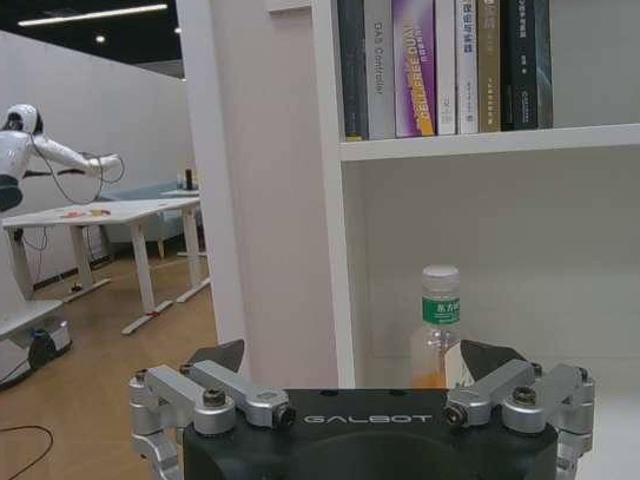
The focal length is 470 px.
camera depth of the point at (219, 50): 2 feet
the point at (41, 330) compared to the small green-labelled bottle at (436, 328), nearer: The small green-labelled bottle at (436, 328)
viewer distance to the point at (261, 348): 3 feet
d(the small green-labelled bottle at (436, 328), the point at (71, 275)): 14 feet
the point at (165, 22) depth value: 18 feet
the point at (555, 302) range from camera: 2 feet
